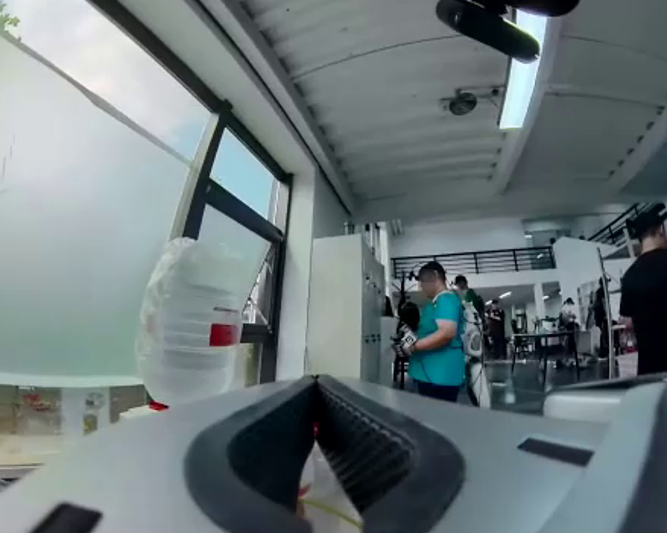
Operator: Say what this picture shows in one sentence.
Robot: It shows a gripper's view of a busy indoor workspace with people standing about, large windows on the left and a long light on the ceiling.
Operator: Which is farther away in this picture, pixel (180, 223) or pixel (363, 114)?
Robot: Out of pixel (180, 223) and pixel (363, 114), the one further from the camera is pixel (363, 114).
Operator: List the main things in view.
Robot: Gripper fingers, large water bottle, windows, tall cabinet, people, tables, railing, ceiling light.
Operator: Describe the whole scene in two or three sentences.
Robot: A gripper with dark, ribbed fingers is in the foreground of a bright indoor workspace, with a large plastic-wrapped water bottle by the windows on the left. A person in a teal shirt stands near a tall pale cabinet, and someone in black is at the right edge. Farther back there are more people, tables and a railing along an upper level.
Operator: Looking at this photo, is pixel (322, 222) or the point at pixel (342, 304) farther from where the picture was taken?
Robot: As for pixel (322, 222) and the point at pixel (342, 304), the farther away is pixel (322, 222).
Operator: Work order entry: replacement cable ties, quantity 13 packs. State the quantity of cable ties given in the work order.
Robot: The work order gives 13 packs of cable ties.
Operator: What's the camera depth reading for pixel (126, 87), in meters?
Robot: Relative to the camera, pixel (126, 87) sits at a depth of 0.71 m.
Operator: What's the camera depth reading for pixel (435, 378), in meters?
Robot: Pixel (435, 378) is at a depth of 1.38 m.
